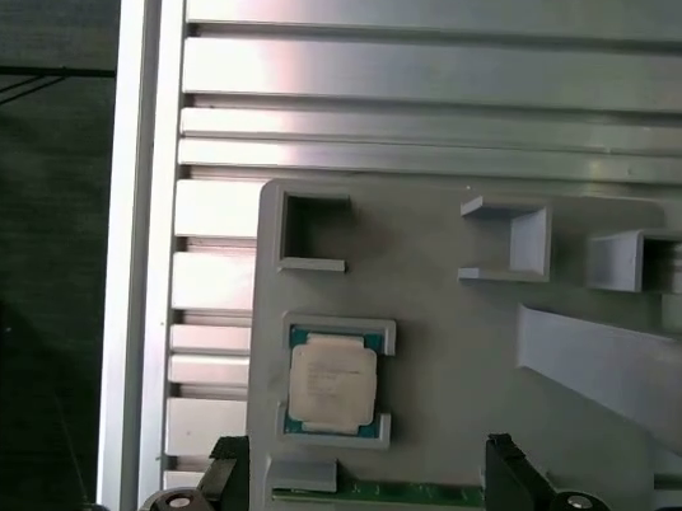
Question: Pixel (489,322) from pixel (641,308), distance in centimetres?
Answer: About 8.3 cm.

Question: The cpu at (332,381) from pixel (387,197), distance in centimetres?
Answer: About 10.0 cm.

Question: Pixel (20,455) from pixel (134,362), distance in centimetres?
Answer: About 108.1 cm.

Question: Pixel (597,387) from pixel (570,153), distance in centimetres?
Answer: About 14.3 cm.

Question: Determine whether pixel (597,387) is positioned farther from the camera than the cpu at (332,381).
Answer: No.

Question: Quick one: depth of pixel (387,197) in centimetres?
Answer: About 27.0 cm.

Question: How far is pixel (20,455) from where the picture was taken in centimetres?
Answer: About 109.7 cm.

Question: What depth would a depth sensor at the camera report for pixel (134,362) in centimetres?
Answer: About 27.6 cm.

